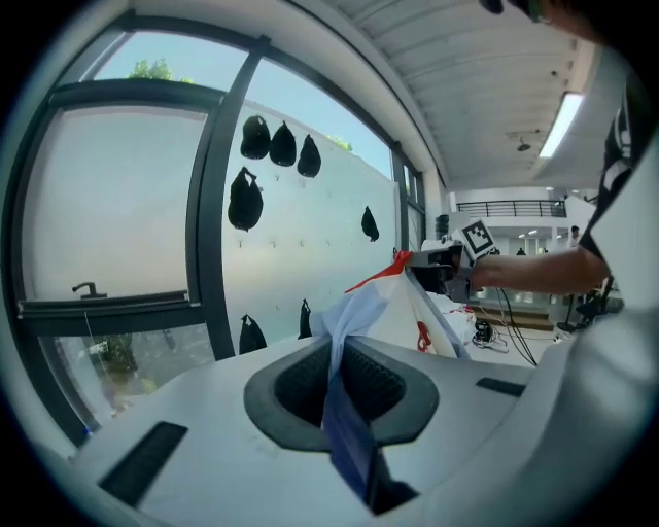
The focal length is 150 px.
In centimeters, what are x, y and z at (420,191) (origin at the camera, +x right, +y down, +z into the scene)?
(141.6, -114.5, 221.8)

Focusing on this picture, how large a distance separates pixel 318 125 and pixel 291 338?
51.76 inches

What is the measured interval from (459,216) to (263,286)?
2.598 metres

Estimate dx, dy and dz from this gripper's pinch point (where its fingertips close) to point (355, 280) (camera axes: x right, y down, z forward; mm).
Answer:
(152, 83, 1010)

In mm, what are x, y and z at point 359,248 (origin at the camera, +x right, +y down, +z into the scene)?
(193, -99, 1137)

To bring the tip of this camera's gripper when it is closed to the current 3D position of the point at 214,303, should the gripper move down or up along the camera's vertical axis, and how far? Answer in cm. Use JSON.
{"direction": "down", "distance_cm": 8.2}

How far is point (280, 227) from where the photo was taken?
69.8 cm

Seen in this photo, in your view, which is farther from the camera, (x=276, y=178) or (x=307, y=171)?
(x=307, y=171)

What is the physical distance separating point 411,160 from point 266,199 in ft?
7.377

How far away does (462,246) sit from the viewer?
8.94 inches

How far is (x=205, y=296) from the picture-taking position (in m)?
0.407

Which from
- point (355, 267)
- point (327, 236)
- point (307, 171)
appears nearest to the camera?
point (307, 171)

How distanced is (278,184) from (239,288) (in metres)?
0.504

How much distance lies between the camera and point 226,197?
507 millimetres

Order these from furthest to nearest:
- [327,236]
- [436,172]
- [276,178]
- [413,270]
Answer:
[436,172], [327,236], [276,178], [413,270]

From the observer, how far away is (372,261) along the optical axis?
127.2cm

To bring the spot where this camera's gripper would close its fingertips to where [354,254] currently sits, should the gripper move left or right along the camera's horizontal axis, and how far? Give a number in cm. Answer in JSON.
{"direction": "right", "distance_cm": 14.1}

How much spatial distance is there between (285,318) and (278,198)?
58.8 centimetres

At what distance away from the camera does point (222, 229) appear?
0.518 metres

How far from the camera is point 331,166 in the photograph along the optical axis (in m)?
0.905

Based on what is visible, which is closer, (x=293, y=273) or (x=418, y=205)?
(x=293, y=273)

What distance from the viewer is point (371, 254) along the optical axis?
1253 millimetres

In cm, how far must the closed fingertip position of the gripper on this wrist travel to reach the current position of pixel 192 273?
54.2

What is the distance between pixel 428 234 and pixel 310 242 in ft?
7.069

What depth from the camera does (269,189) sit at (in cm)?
64.3

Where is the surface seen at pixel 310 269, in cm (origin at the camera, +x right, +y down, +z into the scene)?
(-12.7, 4.0, 83.3)

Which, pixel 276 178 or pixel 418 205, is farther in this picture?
pixel 418 205
